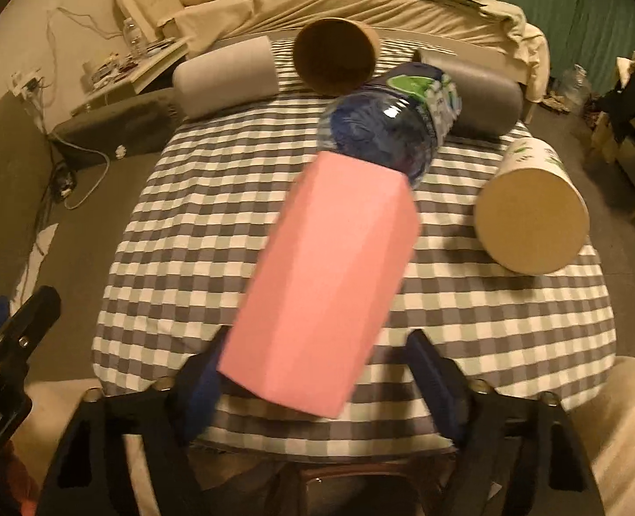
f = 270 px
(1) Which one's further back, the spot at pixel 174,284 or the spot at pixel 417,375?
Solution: the spot at pixel 174,284
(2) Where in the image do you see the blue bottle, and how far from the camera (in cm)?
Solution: 393,118, 12.4 cm
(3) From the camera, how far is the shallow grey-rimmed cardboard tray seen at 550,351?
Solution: This image doesn't seem to have a shallow grey-rimmed cardboard tray in it.
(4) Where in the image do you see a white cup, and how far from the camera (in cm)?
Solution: 226,78, 20.2 cm
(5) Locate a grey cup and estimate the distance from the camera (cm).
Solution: 476,96, 16.2 cm
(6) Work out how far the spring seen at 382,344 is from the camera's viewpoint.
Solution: I can't find the spring in this picture.
